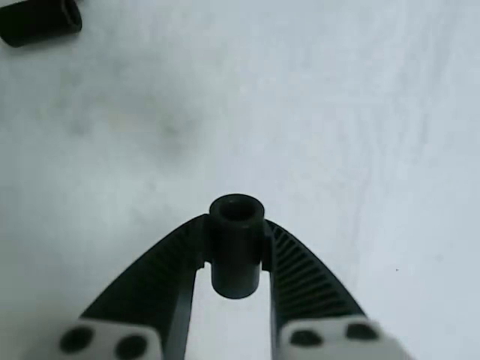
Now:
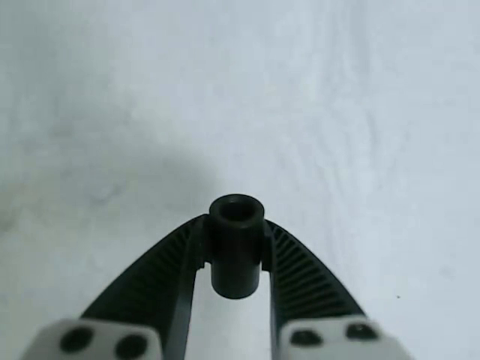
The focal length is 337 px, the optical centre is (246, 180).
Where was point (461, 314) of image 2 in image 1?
[443, 295]
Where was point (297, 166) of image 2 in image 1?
[353, 144]
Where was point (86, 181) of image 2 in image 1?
[166, 110]
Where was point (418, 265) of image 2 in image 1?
[424, 249]
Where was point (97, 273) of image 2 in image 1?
[156, 192]
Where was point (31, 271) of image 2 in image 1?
[95, 177]
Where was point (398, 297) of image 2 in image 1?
[399, 270]
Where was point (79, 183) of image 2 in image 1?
[159, 109]
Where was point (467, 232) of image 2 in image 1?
[470, 233]
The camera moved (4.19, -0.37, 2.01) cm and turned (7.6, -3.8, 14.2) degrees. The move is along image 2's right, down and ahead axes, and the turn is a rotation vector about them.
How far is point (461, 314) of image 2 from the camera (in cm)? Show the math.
Same point in image 1: (443, 295)
Lens distortion: small
Without the rotation = (443, 295) rotated by (-7.6, 3.8, -14.2) degrees = (515, 293)
Disparity in x = 515 - 461 = 54 px
Pixels from centre = 515 - 246 = 269 px
Depth = (focal length · move right - pixels from centre · move ahead) / disparity = (337 · 4.19 - 269 · 2.01) / 54 = (1412.03 - 540.69) / 54 = 871.34 / 54 = 16.1 cm
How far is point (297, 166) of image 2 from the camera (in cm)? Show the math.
Same point in image 1: (353, 144)
Lens distortion: small
Without the rotation = (353, 144) rotated by (-7.6, 3.8, -14.2) degrees = (370, 160)
Disparity in x = 370 - 297 = 73 px
Pixels from centre = 370 - 246 = 124 px
Depth = (focal length · move right - pixels from centre · move ahead) / disparity = (337 · 4.19 - 124 · 2.01) / 73 = (1412.03 - 249.24) / 73 = 1162.79 / 73 = 15.9 cm
